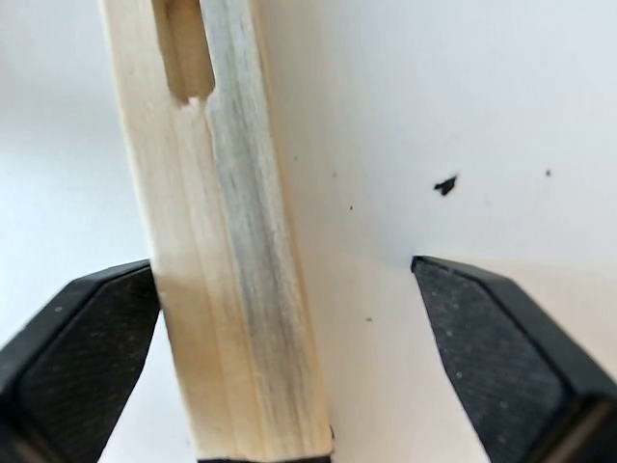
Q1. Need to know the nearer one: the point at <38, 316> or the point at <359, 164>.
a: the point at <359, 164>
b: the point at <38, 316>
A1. b: the point at <38, 316>

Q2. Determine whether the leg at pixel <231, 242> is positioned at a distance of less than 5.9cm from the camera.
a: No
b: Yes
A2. a: No

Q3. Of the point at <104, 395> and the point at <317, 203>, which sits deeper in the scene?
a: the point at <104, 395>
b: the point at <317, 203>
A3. b: the point at <317, 203>

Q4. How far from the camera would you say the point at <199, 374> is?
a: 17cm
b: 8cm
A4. b: 8cm

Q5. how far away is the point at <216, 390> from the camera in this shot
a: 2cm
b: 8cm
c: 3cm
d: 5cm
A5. b: 8cm

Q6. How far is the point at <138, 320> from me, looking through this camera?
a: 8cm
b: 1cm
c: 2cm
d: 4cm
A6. a: 8cm

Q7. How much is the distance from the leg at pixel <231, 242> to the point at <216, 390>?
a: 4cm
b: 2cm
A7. a: 4cm

